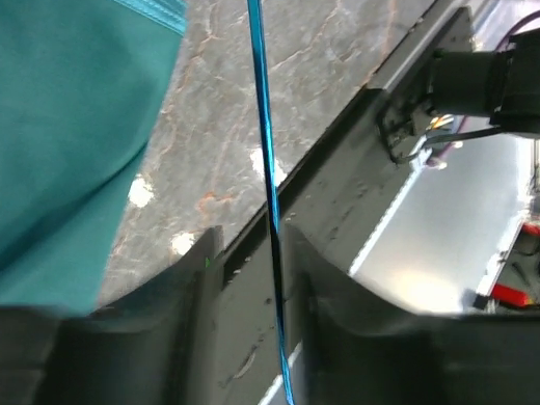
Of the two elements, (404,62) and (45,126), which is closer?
(45,126)

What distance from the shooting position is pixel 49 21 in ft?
0.496

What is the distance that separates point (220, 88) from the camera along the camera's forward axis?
24.0cm

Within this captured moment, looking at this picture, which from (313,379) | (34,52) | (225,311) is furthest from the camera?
(225,311)

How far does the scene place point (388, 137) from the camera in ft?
1.250

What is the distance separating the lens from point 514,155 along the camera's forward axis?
72.5 cm

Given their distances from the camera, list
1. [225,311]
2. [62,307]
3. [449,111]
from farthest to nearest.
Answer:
[449,111] > [225,311] > [62,307]

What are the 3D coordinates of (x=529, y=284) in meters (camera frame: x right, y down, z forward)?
(2.059, 0.647, 3.301)

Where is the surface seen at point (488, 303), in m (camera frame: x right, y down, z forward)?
(0.380, 0.176, 0.721)

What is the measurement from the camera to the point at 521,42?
340 millimetres

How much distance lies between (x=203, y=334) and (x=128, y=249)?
0.472 feet

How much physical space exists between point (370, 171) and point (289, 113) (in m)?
0.127

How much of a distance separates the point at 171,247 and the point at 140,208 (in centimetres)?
3.4

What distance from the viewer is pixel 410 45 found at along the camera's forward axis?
1.258 feet

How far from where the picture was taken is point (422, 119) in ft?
1.340

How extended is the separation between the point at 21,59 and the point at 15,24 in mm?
13

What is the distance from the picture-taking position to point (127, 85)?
7.11 inches

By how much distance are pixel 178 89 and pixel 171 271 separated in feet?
0.478

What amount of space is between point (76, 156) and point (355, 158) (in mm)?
246

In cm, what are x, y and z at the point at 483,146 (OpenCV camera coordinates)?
(31.1, -8.1, 59.8)

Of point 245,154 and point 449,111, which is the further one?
point 449,111

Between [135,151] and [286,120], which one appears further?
[286,120]

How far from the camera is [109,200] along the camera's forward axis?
188mm
